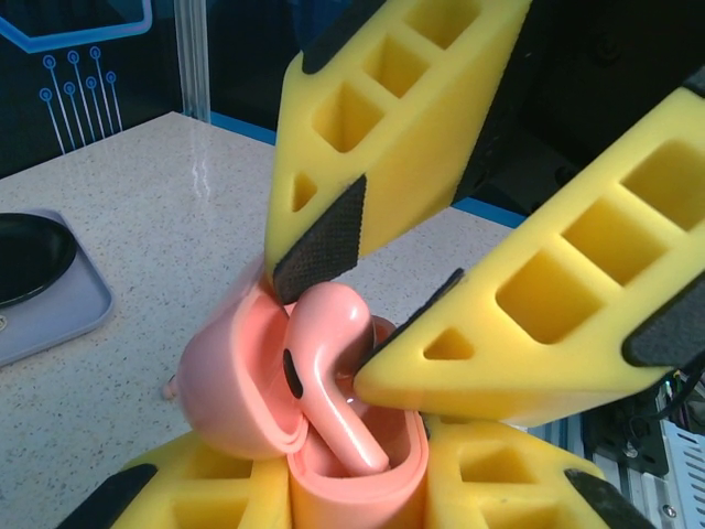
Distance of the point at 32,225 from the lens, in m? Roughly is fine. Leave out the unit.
0.47
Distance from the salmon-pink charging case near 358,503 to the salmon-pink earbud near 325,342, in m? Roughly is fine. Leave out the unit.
0.02
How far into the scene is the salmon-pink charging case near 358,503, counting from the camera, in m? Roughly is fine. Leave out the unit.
0.06
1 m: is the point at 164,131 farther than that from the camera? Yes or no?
no
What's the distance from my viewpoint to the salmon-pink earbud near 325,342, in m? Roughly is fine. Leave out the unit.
0.06
